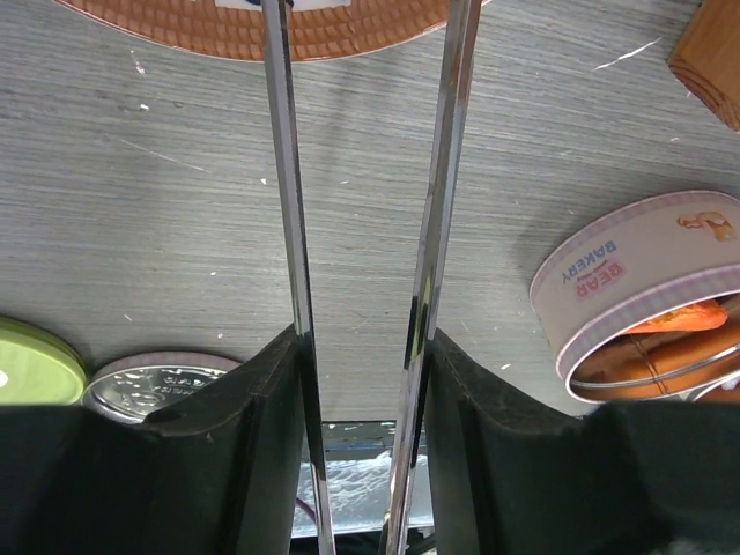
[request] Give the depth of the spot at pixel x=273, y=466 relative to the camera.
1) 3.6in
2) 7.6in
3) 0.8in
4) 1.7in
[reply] 1
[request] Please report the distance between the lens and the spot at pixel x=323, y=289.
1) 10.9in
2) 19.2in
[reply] 1
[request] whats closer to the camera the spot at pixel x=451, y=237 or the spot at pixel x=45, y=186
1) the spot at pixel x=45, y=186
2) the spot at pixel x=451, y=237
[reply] 1
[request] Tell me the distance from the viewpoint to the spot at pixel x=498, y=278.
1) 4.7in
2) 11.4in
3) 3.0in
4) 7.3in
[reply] 2
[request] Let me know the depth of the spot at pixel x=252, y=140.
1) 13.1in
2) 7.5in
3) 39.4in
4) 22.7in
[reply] 2
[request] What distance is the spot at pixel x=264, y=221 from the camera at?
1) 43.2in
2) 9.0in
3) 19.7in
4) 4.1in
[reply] 2
